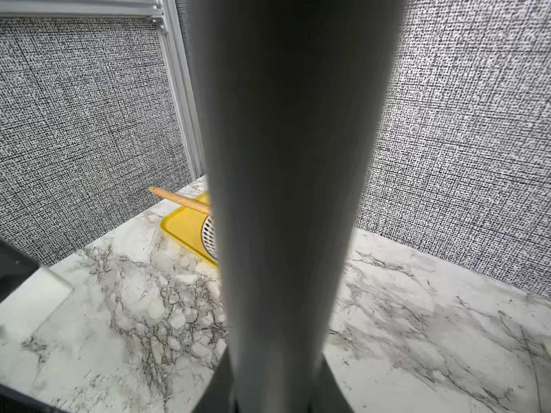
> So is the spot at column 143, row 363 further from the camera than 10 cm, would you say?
yep
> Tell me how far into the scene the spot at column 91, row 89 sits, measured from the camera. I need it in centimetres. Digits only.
47.5
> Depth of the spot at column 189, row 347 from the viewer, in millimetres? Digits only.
333
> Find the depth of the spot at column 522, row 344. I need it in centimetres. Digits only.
32.7
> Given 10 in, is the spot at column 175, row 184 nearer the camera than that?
nope
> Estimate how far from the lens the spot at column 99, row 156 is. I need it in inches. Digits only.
20.6
